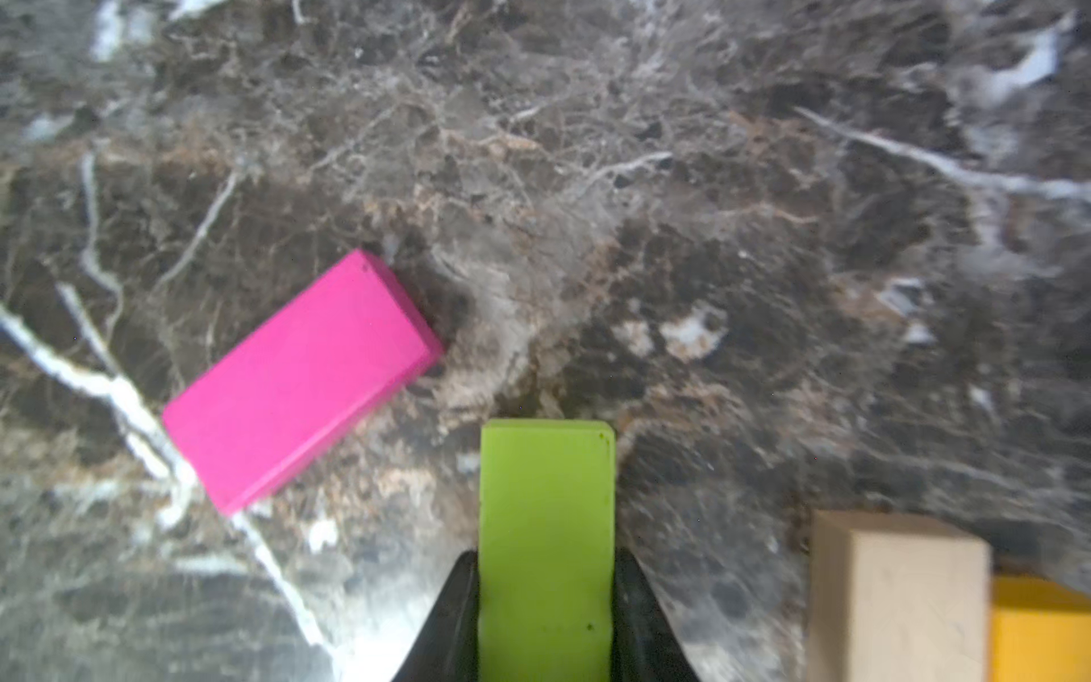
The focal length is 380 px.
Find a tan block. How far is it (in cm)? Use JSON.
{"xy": [899, 572], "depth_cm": 8.5}
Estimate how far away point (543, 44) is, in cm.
10.4
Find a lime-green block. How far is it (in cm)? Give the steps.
Pixel: (547, 460)
Edges: (479, 550), (614, 552)
Size in pixels = √((614 − 479)² + (552 − 550)²) = 135 px
Physical size ≈ 2.9 cm
Depth = focal length × physical size / size in pixels = 380 × 2.9 / 135 = 8.2 cm
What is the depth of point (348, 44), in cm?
10.6
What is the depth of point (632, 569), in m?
0.085
